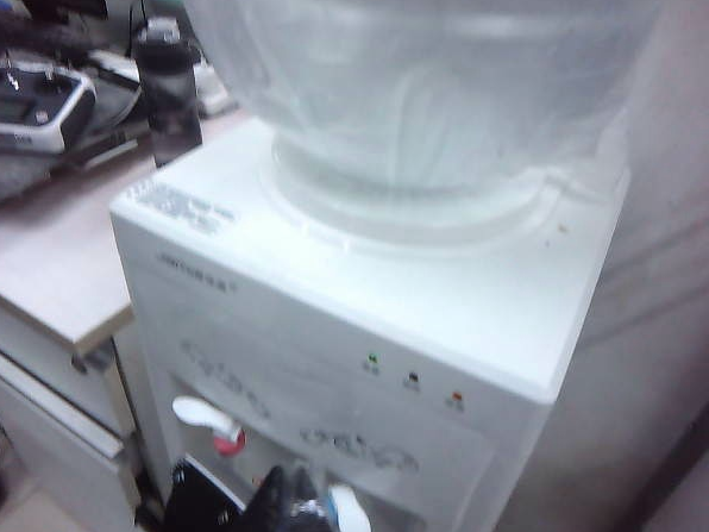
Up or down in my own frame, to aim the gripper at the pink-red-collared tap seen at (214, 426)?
Down

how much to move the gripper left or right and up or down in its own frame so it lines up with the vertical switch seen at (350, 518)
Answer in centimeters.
2 cm to the right, then 26 cm down

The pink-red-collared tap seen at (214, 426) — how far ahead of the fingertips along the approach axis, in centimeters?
Roughly 23 cm

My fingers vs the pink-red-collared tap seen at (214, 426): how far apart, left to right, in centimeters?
9 cm to the left

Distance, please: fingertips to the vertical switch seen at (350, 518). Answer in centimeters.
Roughly 30 cm

